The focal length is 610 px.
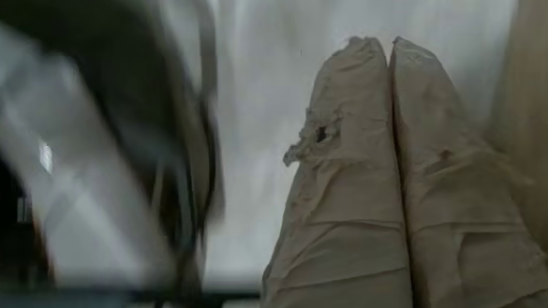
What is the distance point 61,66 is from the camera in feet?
1.616

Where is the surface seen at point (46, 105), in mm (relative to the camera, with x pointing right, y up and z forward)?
(-178, 40, 493)

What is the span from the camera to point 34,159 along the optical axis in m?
0.508

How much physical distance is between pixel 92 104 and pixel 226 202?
31.0 cm

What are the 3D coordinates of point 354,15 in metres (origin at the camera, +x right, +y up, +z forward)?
(0.092, 0.158, 0.671)

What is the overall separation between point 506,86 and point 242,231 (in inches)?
14.86

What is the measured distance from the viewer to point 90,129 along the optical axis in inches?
20.02

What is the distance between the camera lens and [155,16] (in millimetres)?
672

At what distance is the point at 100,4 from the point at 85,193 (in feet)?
0.697

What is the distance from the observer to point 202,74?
0.717 meters

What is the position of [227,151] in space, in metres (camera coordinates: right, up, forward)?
(-0.056, 0.005, 0.752)

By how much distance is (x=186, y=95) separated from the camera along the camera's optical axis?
0.710 m

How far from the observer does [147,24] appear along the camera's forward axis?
677 millimetres

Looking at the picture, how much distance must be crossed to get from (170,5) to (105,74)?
6.26 inches

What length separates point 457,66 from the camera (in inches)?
28.26

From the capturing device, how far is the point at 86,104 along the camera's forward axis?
0.504 meters
